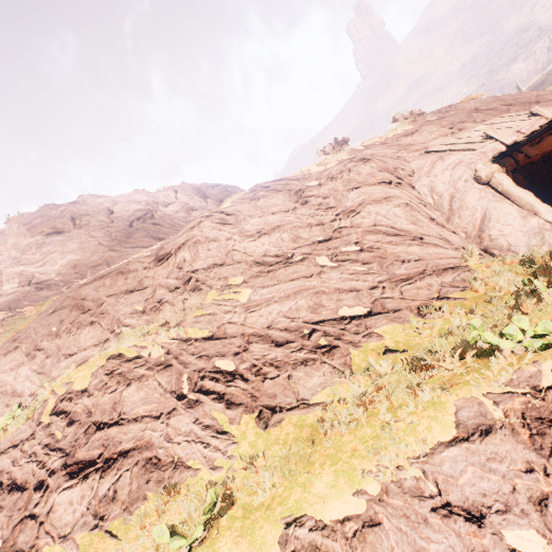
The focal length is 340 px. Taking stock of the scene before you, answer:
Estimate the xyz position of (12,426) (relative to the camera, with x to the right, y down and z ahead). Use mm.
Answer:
(-5750, 3282, 7041)

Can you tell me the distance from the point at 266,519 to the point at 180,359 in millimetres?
3856

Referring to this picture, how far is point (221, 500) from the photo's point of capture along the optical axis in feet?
12.2

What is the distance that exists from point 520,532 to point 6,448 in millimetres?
8051

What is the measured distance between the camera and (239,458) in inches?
176

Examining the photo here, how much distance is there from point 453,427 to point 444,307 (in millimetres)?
2897

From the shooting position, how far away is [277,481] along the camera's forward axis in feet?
12.0

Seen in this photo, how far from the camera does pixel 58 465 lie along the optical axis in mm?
5241

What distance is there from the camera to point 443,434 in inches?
127

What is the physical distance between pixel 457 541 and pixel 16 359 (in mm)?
11982

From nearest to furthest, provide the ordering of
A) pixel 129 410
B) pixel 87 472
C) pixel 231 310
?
pixel 87 472
pixel 129 410
pixel 231 310

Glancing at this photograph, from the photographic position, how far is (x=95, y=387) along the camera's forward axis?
6466mm

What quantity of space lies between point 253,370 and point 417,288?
11.3 feet

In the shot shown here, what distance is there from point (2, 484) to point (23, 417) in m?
1.62

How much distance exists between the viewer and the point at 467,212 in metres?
9.12

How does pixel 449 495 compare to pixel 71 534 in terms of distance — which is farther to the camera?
pixel 71 534

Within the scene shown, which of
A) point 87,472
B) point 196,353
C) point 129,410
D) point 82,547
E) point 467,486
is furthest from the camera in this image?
point 196,353

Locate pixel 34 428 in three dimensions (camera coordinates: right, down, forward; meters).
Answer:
(-4.68, 2.96, 6.27)

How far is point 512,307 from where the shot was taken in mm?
4936

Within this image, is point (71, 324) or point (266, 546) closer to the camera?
point (266, 546)

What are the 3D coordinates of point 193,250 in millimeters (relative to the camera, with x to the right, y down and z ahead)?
(-2630, -780, 10748)

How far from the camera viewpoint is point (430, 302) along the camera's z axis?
19.7 feet
